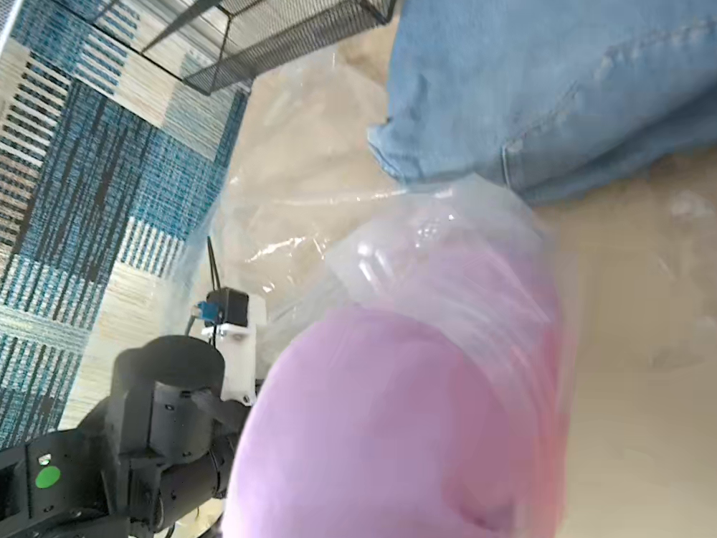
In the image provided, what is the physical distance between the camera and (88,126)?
0.651m

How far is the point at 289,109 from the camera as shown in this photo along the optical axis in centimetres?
69.7

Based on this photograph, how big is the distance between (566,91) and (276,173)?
0.388 m

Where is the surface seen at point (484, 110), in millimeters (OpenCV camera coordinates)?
(89, -111, 403)

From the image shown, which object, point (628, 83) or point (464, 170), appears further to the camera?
point (464, 170)

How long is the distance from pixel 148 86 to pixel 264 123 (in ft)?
0.640

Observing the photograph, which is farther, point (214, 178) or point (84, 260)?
point (214, 178)

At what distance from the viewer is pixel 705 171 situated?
35.9 centimetres

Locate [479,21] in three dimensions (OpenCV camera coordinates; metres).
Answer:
(0.092, -0.188, 0.436)

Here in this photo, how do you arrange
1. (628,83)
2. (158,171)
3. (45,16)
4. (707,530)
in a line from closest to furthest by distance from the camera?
(707,530), (628,83), (45,16), (158,171)

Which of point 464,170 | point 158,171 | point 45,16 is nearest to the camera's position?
point 464,170

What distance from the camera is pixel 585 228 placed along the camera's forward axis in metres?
0.390

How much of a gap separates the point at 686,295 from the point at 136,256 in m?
0.663

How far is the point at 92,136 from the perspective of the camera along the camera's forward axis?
65.8cm

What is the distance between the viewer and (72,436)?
30.1cm

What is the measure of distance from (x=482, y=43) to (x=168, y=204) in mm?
527

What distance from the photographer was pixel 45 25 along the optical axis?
0.602 m

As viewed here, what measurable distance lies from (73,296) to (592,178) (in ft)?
2.114

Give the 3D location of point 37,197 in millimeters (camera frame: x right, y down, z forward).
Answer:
(-451, -95, 604)

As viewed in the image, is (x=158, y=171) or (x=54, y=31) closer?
(x=54, y=31)

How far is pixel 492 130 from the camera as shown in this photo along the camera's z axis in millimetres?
393

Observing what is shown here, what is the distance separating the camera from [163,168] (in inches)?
29.33

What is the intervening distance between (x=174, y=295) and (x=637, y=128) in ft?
2.081
